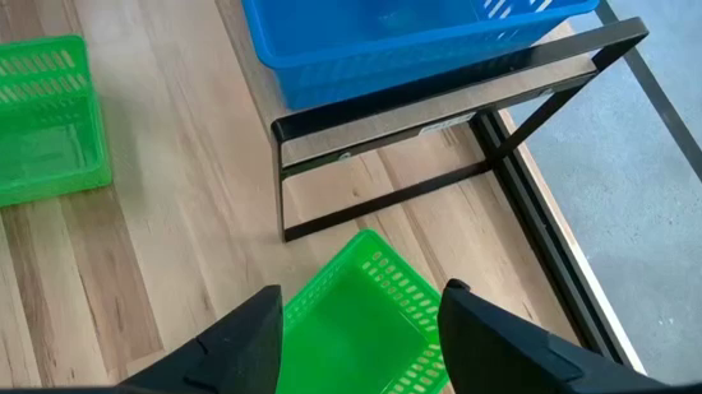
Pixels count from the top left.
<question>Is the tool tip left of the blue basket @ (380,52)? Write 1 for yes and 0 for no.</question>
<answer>1</answer>
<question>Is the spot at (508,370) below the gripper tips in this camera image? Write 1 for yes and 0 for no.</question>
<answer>1.</answer>
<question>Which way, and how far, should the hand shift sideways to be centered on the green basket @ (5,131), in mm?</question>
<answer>For the green basket @ (5,131): 281 mm to the left.</answer>
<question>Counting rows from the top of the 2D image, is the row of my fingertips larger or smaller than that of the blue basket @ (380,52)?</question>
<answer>The row number is larger for the fingertips.</answer>
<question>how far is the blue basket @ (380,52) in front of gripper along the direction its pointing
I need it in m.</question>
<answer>That'd be 0.092 m.</answer>
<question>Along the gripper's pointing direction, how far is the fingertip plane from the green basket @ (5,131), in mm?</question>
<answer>Approx. 257 mm.</answer>
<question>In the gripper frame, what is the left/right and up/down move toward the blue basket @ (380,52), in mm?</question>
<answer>To center the blue basket @ (380,52) on the tool axis, the gripper moves 13 mm to the right and 65 mm up.</answer>
